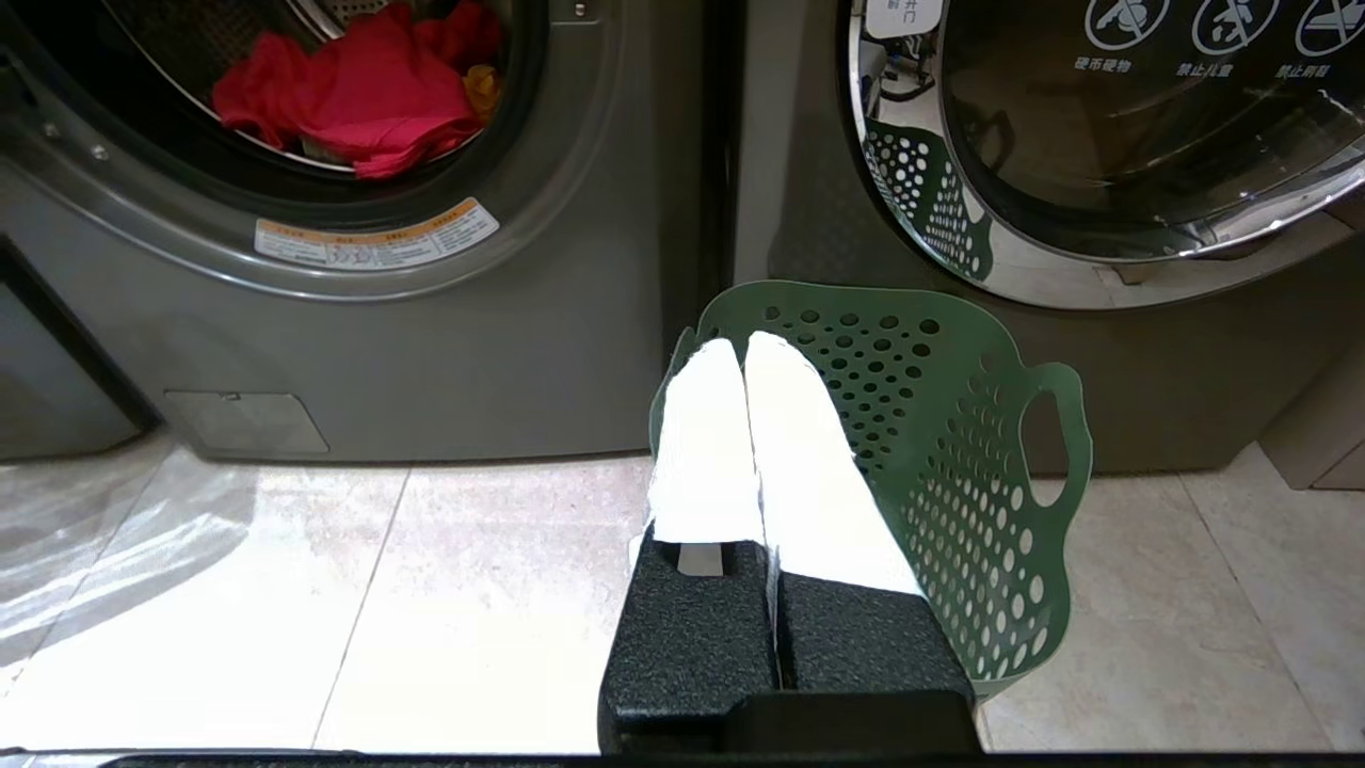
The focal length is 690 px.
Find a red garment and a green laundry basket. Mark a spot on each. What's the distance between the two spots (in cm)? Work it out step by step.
Red garment: pixel (371, 97), depth ≈ 68.4 cm
Green laundry basket: pixel (912, 353), depth ≈ 70.6 cm
Offset across the image ≈ 60.3 cm
Depth offset = 70.6 - 68.4 = 2.2 cm
Straight-line distance = √(offset across the image² + depth offset²) = √(60.3² + 2.2²) = 60.3 cm
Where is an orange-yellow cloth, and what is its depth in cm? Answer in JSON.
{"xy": [481, 81], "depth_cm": 73.7}
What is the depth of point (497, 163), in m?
0.626
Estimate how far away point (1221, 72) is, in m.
0.506
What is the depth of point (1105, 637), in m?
0.741
